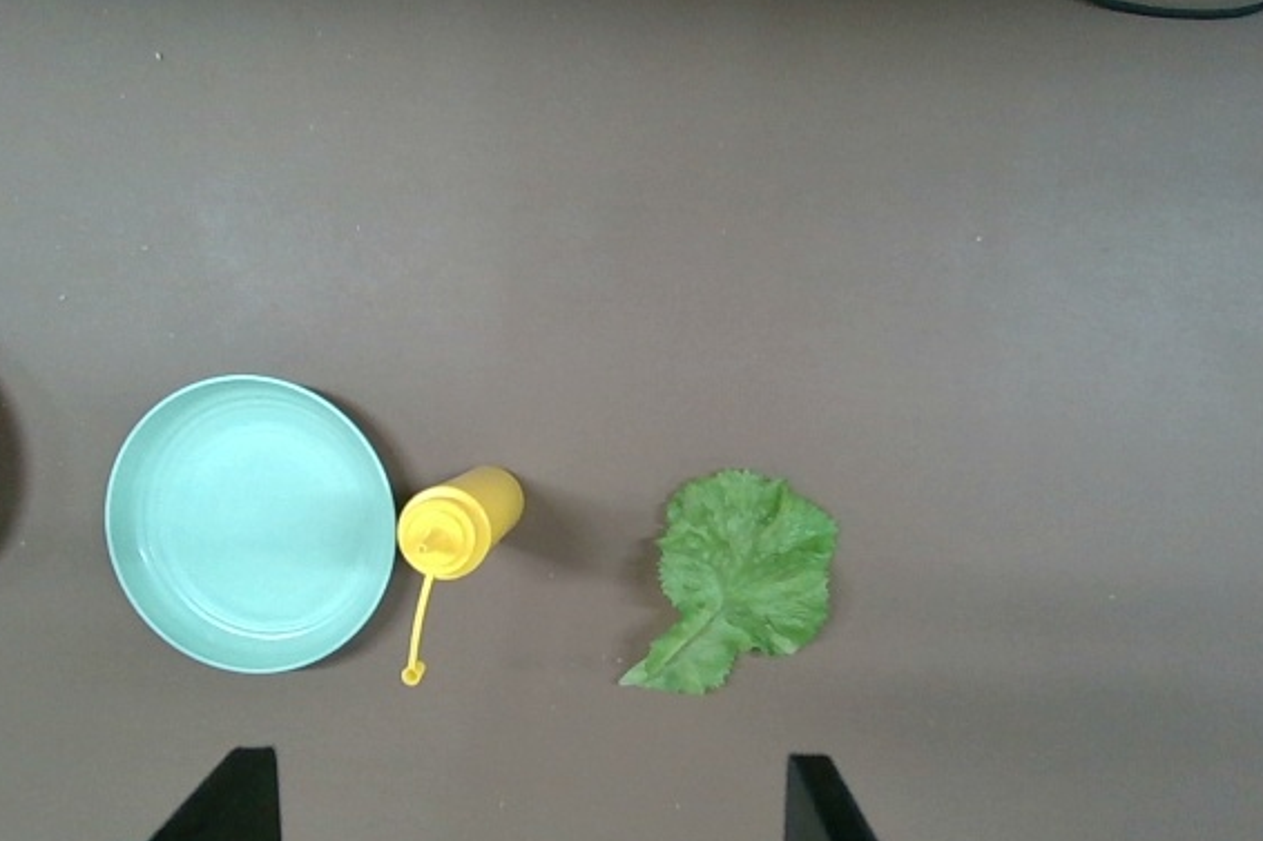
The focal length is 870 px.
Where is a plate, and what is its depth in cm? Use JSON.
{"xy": [246, 498], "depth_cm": 58.2}
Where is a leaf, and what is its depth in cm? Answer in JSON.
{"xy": [748, 545], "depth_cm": 55.5}
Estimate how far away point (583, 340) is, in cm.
56.2
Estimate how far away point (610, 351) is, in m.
0.561
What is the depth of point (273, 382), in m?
0.554
